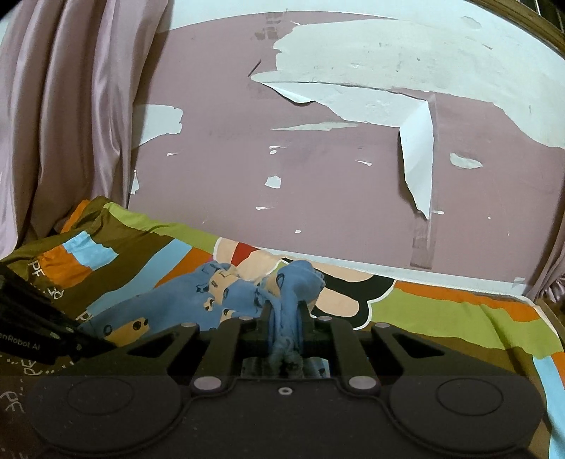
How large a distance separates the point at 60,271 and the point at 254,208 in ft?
1.264

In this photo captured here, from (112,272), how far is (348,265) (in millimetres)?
412

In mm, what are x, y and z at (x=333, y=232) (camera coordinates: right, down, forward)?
(87, -21, 477)

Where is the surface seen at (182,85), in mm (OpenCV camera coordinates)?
(-206, -313, 425)

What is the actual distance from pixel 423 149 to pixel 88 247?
2.060 ft

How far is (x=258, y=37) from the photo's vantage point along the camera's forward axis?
14.27 inches

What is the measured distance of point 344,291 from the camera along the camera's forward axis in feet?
1.226

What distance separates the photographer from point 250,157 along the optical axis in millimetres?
458

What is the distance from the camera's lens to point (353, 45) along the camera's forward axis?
337 millimetres

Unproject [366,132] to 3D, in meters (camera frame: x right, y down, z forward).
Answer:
(0.132, -0.184, 0.395)

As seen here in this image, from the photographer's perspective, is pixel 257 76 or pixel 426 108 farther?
pixel 257 76

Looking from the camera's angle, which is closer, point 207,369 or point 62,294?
point 207,369

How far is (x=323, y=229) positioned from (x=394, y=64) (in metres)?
0.326

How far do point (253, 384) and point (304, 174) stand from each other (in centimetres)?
42.4

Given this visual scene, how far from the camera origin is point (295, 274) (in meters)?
0.145

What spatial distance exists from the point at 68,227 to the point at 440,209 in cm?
76.5

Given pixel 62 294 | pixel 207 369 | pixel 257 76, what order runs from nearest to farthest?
pixel 207 369 < pixel 62 294 < pixel 257 76

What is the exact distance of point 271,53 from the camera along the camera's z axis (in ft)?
1.219

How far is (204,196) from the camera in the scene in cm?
50.8

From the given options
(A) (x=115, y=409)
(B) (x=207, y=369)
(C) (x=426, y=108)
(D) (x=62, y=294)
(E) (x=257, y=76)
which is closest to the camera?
(A) (x=115, y=409)

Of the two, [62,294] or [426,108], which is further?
[426,108]

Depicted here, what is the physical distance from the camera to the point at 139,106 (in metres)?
0.457

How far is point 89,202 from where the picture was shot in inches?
19.06
